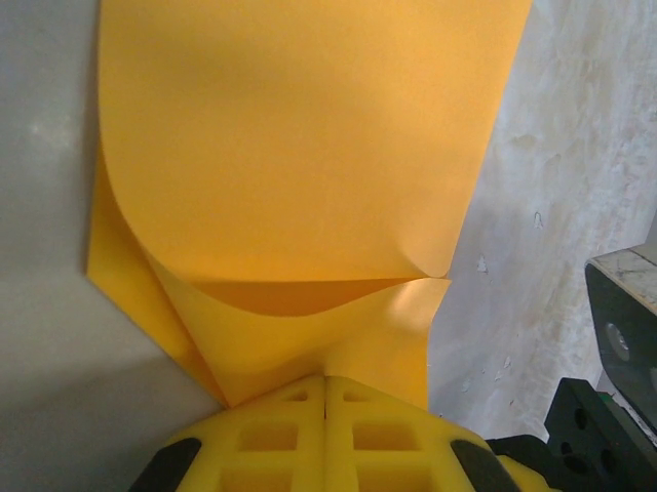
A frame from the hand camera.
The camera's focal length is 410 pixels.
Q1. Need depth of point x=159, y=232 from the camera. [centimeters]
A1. 5.8

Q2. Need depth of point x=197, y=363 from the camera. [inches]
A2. 2.7

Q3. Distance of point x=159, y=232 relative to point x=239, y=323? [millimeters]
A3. 22

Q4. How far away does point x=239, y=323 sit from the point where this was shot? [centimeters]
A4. 7.1

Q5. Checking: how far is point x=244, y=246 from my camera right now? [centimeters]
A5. 6.9

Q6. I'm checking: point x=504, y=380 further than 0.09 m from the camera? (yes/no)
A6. yes

